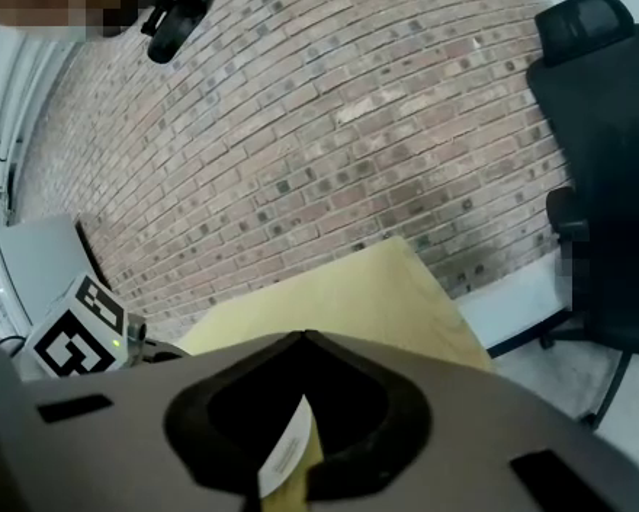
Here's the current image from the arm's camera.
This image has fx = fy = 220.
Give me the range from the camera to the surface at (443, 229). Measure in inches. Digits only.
26.2
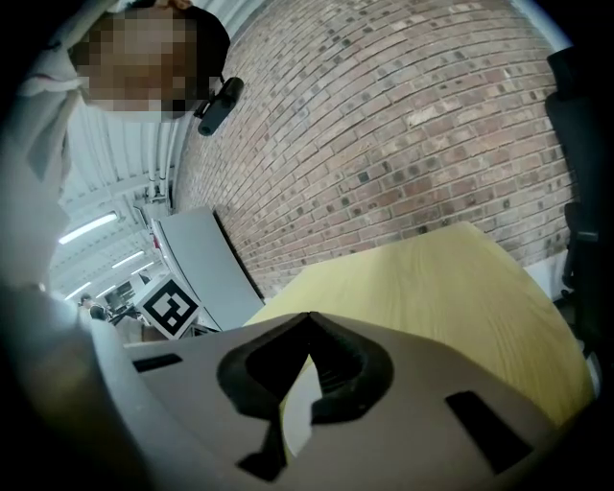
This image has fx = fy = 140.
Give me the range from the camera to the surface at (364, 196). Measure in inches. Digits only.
23.0
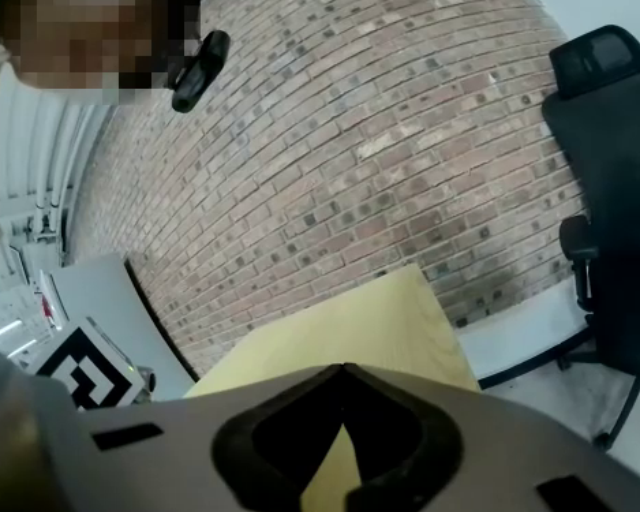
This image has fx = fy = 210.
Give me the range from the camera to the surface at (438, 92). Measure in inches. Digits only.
19.1
